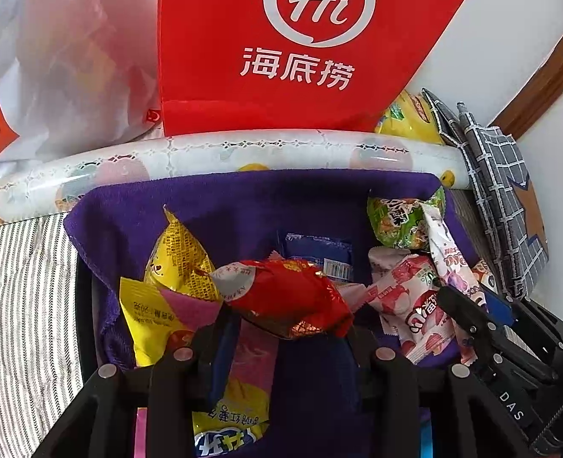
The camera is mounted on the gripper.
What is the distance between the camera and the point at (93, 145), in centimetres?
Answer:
About 16.8 cm
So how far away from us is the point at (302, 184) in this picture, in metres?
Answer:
About 0.204 m
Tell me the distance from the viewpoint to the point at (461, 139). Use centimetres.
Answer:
About 29.8 cm
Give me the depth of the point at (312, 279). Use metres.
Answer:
About 0.096 m
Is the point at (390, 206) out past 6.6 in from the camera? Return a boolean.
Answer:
True
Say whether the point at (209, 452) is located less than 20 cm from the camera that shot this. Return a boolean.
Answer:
True
